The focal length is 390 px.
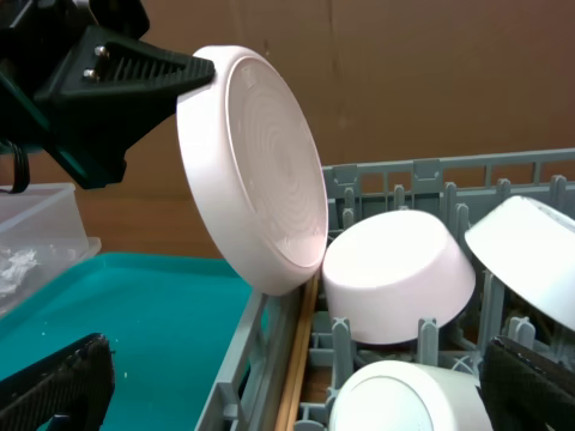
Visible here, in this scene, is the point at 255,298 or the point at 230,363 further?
the point at 255,298

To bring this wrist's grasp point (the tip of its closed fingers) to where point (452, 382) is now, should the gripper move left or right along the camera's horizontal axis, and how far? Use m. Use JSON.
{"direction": "right", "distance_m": 0.068}

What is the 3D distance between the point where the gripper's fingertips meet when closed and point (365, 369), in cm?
8.6

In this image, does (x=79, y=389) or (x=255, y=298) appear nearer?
(x=79, y=389)

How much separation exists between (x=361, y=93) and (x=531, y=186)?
9.95 inches

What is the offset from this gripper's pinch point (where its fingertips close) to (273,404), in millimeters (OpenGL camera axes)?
(-11, -86, -154)

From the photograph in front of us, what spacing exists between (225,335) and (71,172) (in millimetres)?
207

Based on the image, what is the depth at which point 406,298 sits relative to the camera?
25.4 cm

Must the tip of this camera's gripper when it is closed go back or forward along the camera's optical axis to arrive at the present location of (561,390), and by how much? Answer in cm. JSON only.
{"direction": "back", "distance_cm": 2.8}

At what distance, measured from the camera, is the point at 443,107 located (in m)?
0.525

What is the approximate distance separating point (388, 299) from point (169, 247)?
0.379 m

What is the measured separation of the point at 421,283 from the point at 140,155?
24.15 inches

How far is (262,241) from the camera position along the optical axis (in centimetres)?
20.4

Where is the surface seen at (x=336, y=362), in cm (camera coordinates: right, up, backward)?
(3.0, -9.2, -24.2)

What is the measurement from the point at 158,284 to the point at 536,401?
0.444 metres

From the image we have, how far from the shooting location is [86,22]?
0.708 feet

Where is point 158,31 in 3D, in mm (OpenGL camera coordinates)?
(-201, 288, -608)

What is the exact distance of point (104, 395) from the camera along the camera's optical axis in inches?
3.66

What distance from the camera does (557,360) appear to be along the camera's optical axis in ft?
0.838

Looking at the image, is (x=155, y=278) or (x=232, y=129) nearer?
(x=232, y=129)

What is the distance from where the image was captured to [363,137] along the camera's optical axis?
0.578 m

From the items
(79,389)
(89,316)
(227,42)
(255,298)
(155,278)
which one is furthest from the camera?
(227,42)

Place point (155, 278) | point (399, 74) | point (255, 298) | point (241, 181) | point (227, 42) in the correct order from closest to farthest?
point (241, 181)
point (255, 298)
point (155, 278)
point (399, 74)
point (227, 42)

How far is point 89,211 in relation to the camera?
2.397 feet

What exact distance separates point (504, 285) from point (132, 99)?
0.250m

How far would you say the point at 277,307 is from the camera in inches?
11.42

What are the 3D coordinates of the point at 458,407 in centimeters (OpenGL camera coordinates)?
(6.6, -7.4, -14.7)
